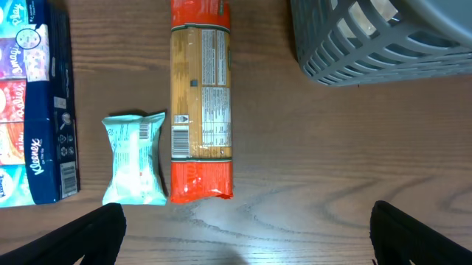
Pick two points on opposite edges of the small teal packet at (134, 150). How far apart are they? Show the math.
True span ≈ 12.2 cm
Endpoints: (134, 115), (134, 204)
Apparent span = 204 − 115 = 89 px
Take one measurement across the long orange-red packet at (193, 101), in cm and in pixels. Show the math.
True span ≈ 8.0 cm
Endpoints: (172, 101), (230, 101)
Apparent span = 230 − 172 = 58 px
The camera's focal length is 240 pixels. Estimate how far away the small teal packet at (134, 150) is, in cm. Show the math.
Depth = focal length × true span ÷ apparent span = 240 × 12.2 ÷ 89 = 32.9 cm
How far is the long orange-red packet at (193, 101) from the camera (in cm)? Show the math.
Depth = focal length × true span ÷ apparent span = 240 × 8.0 ÷ 58 = 33.1 cm
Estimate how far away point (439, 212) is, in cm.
36.1
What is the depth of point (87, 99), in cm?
35.0
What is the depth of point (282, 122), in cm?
35.7
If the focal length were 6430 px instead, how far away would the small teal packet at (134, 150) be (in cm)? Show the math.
Depth = focal length × true span ÷ apparent span = 6430 × 12.2 ÷ 89 = 881.4 cm
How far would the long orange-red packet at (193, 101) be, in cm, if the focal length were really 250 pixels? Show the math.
Depth = focal length × true span ÷ apparent span = 250 × 8.0 ÷ 58 = 34.5 cm
